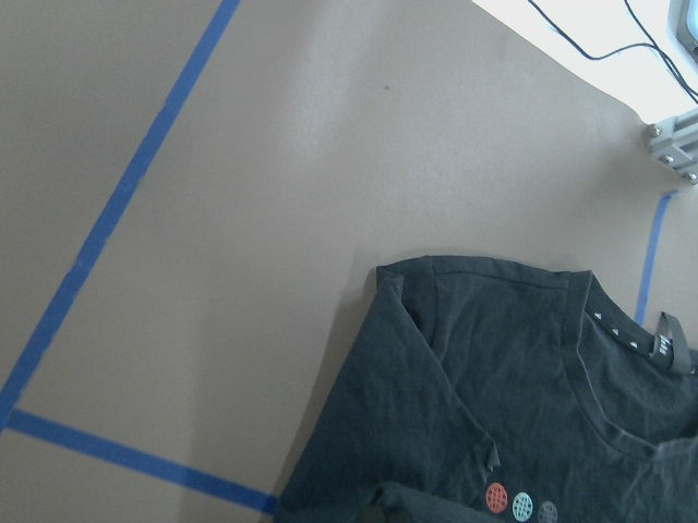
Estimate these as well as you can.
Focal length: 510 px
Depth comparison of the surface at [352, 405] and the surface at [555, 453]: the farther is the surface at [555, 453].
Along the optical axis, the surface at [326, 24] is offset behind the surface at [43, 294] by 93 mm.
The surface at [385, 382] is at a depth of 320 mm.
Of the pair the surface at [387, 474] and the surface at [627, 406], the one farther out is the surface at [627, 406].
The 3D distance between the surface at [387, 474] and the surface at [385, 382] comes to 55 mm.
